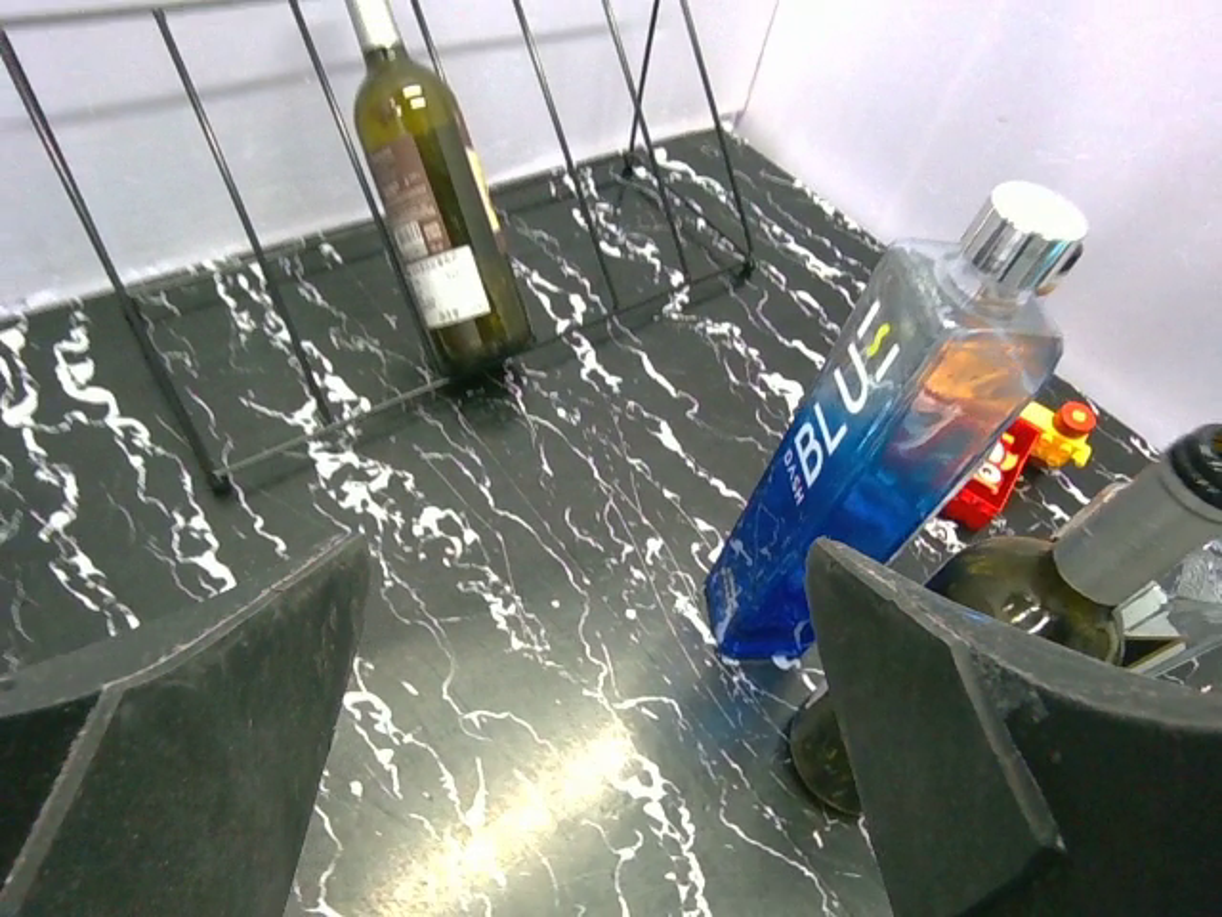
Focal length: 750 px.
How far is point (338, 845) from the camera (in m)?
0.38
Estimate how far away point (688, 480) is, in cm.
55.8
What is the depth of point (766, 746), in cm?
44.4
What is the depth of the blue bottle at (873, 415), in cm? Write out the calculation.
Real span ~ 7.8 cm
Edge pixels: (814, 382), (974, 471)
Span in the image = sqrt((974 - 814)**2 + (471 - 382)**2) = 183 px
Depth = focal length * real span / span in the image = 750 * 7.8 / 183 = 32.0 cm
